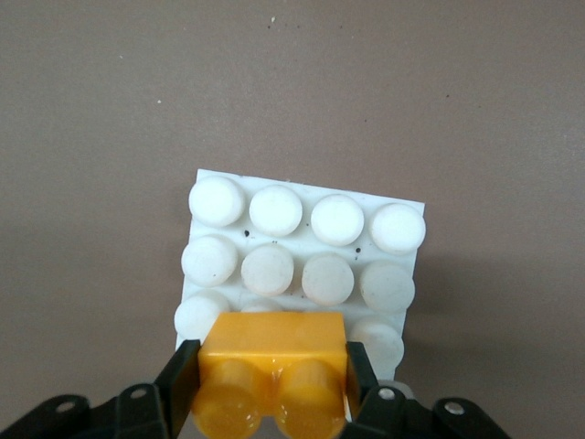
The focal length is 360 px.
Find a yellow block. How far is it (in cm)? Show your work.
Location: (277, 365)
Opposite edges: (200, 375), (345, 375)
Size in pixels = 345 - 200 = 145 px
Physical size ≈ 5.7 cm
Distance from the camera = focal length · physical size / size in pixels = 360 · 5.7 / 145 = 14.2 cm
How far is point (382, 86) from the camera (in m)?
0.194
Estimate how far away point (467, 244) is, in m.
0.200
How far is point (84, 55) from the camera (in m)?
0.200
